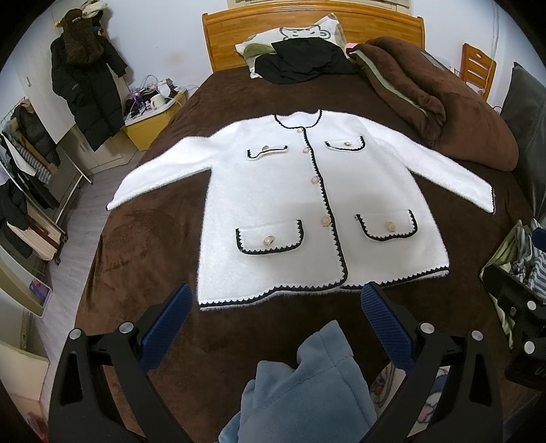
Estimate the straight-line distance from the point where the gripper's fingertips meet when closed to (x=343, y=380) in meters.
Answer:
0.182

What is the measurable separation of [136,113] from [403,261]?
1.801 meters

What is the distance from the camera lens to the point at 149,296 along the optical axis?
36.0 cm

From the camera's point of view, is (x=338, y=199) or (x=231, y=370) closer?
(x=231, y=370)

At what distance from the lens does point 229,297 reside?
0.347 metres

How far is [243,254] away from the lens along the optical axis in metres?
0.388

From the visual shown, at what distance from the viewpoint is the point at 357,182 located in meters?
0.447

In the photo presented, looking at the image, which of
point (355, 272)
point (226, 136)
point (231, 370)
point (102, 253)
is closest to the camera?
point (231, 370)

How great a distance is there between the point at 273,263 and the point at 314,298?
9.6cm

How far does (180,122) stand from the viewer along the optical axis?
2.385ft

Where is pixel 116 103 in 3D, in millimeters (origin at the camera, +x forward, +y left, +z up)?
(1040, 1169, 906)

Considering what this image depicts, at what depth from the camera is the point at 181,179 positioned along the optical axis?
0.527m

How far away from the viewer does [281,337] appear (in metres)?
0.306

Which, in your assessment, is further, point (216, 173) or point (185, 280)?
point (216, 173)

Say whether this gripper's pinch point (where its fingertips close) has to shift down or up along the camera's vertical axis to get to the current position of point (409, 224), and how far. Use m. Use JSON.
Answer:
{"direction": "up", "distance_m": 0.036}

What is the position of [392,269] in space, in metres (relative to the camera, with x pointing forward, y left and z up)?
(0.335, -0.217, -0.081)

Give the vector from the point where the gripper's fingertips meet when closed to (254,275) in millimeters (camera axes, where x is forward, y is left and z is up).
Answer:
(233, 33, -55)

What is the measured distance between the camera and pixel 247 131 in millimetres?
604

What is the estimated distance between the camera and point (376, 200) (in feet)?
1.366

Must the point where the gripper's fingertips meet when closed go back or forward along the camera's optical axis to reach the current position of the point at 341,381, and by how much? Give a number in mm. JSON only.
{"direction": "forward", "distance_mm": 58}

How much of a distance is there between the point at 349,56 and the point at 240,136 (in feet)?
2.923

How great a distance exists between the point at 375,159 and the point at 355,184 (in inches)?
4.35

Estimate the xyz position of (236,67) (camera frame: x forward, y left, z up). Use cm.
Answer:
(110.5, 24.7, 106.1)

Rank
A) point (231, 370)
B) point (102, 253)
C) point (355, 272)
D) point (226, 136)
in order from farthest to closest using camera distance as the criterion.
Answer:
1. point (226, 136)
2. point (102, 253)
3. point (355, 272)
4. point (231, 370)

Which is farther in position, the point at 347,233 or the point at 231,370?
the point at 347,233

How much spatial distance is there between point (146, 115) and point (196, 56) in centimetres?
58.4

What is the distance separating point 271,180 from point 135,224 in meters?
0.369
